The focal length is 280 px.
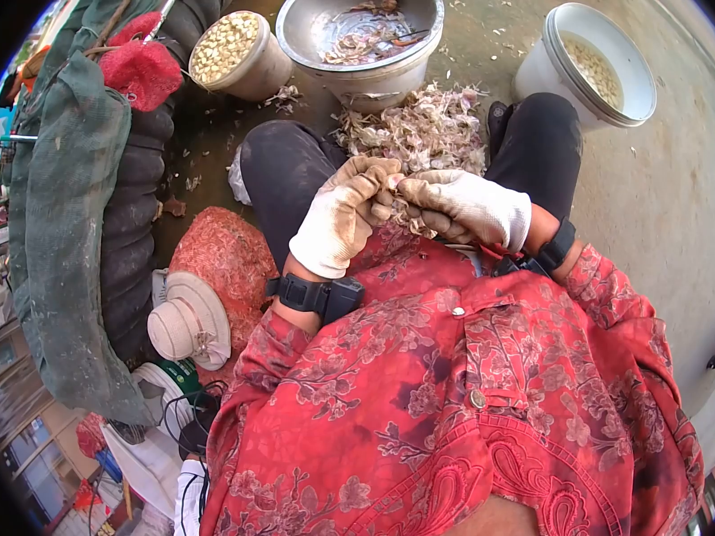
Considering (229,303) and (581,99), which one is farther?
(229,303)

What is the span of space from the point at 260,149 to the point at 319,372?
28.9 centimetres

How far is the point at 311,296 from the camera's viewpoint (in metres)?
0.30

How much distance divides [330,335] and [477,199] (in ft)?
0.61

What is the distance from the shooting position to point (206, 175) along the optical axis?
86.8 centimetres

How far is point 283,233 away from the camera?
0.37 metres

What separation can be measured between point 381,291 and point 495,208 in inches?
6.33

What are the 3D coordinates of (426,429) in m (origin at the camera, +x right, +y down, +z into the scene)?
(0.043, 0.103, 0.150)

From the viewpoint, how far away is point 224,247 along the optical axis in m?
0.70

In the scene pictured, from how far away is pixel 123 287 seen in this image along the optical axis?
576mm

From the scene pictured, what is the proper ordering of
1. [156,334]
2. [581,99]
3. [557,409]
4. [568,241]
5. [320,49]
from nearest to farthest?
[557,409] < [568,241] < [581,99] < [320,49] < [156,334]

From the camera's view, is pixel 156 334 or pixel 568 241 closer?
pixel 568 241

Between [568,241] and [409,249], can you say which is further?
[409,249]

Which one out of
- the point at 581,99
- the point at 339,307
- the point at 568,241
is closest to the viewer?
the point at 568,241

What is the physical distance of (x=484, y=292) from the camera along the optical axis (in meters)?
0.22

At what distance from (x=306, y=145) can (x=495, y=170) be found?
273 mm

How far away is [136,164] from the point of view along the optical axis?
532 millimetres

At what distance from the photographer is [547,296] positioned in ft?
0.65

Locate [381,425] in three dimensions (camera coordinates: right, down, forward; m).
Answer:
(0.014, 0.097, 0.149)

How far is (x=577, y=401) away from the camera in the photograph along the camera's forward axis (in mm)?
123

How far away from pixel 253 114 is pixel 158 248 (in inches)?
27.74

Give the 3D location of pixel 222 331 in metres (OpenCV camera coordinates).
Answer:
(-0.368, 0.169, 0.671)

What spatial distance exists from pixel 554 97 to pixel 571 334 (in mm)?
317
